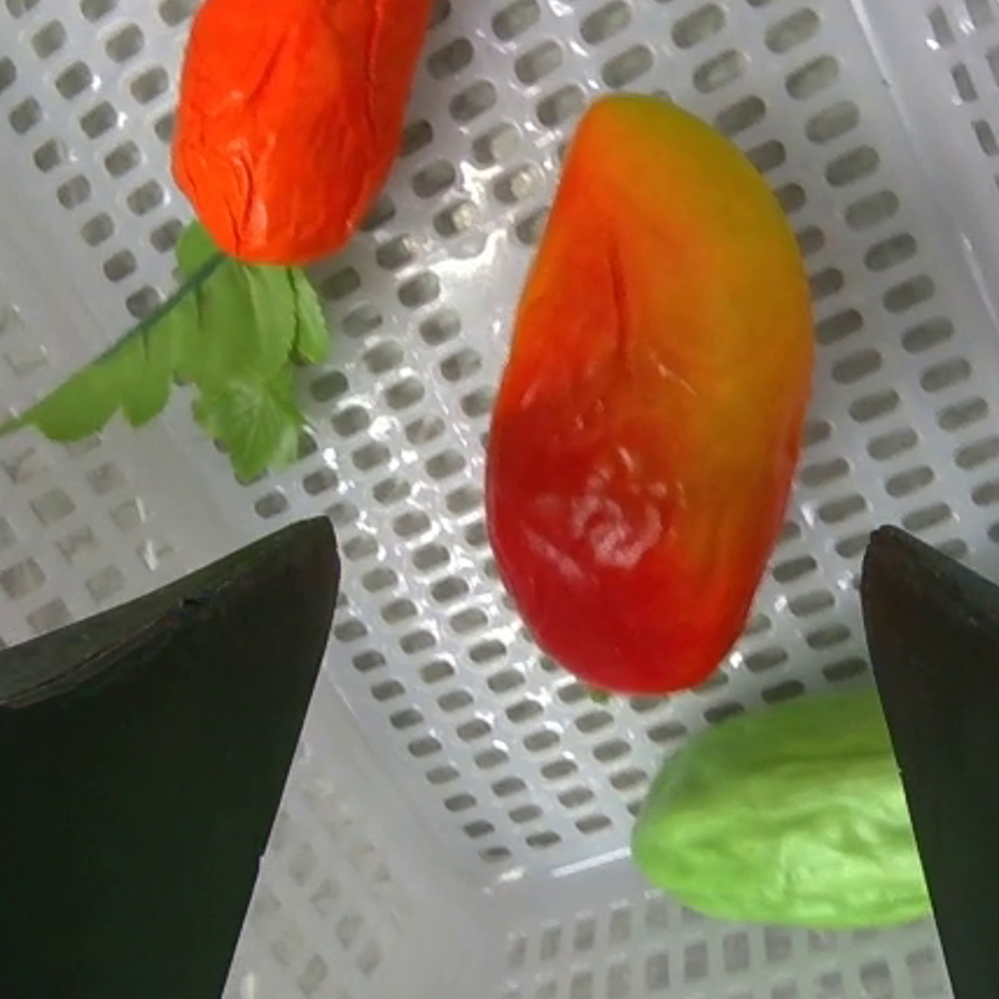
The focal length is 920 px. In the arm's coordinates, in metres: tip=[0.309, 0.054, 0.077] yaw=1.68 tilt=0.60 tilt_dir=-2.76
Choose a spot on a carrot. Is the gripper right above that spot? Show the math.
Carrot: at (309, 29)
Spot straight below the gripper: (605, 522)
Error right in the picture: about -0.054 m
Error up in the picture: about 0.081 m
Picture right, in the arm's axes = (cos(yaw), sin(yaw)) = (cos(1.68), sin(1.68)) = (-0.109, 0.994)
Picture up, in the arm's axes = (-sin(yaw), cos(yaw)) = (-0.994, -0.109)
Move = error right * picture right + error up * picture up = -0.054 * (-0.109, 0.994) + 0.081 * (-0.994, -0.109) = (-0.075, -0.063) m
Goal = tip + move = (0.309, 0.054) + (-0.075, -0.063) = (0.234, -0.009) m
Distance to move = sqrt((-0.075)^2 + (-0.063)^2) = 0.098 m
Lined up (within 0.02 m)? 0.098 >= 0.02, so no
